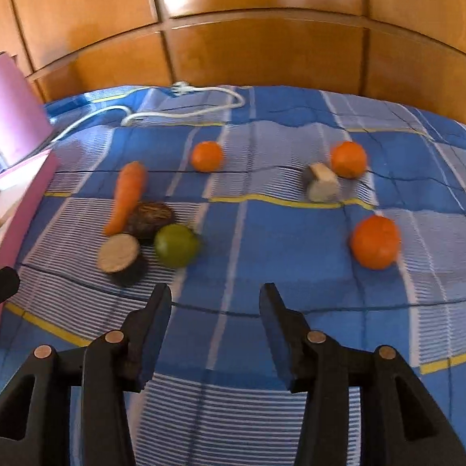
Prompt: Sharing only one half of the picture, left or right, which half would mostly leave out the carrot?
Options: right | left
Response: right

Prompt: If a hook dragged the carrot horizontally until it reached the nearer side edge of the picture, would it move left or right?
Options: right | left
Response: left

